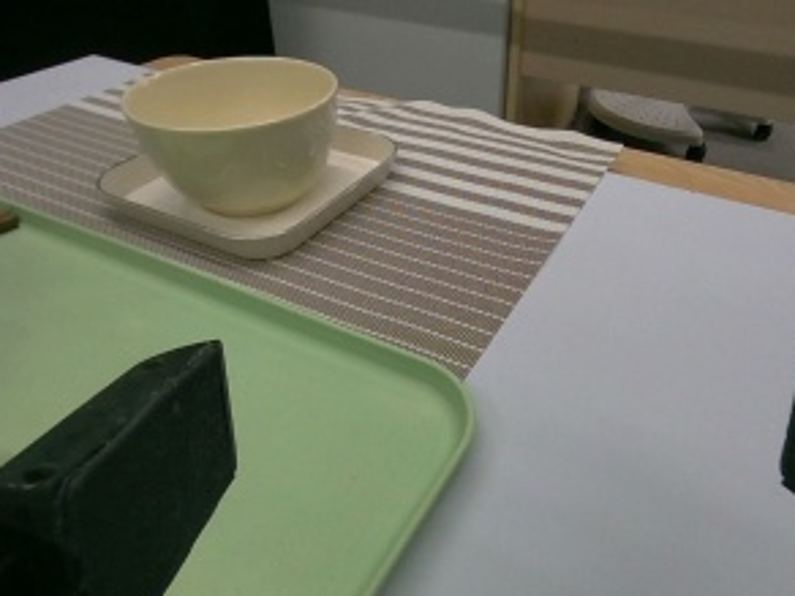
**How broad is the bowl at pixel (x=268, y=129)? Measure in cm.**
That'd be about 10.0 centimetres.

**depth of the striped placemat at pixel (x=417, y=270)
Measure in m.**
I'd say 0.321 metres.

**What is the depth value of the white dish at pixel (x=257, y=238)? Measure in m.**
Close to 0.315 metres.

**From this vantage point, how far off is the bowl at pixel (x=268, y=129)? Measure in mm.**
I'd estimate 303 millimetres.

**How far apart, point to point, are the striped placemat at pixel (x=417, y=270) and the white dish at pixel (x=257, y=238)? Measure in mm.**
It comes to 87 millimetres.

